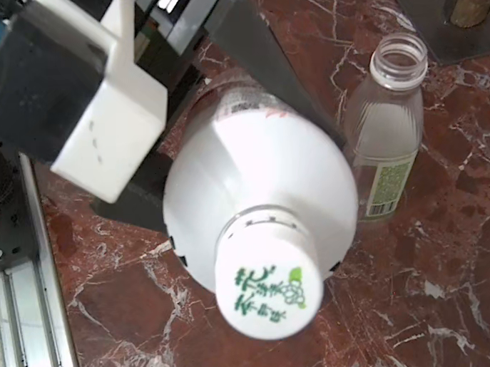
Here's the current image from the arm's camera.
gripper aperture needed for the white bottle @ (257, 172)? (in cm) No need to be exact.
Probably around 7 cm.

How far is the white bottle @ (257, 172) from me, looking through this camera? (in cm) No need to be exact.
Its depth is about 16 cm.

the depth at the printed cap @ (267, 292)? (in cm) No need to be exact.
Roughly 13 cm.

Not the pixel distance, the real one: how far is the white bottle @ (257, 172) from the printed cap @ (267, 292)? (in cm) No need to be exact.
Estimated: 4 cm.

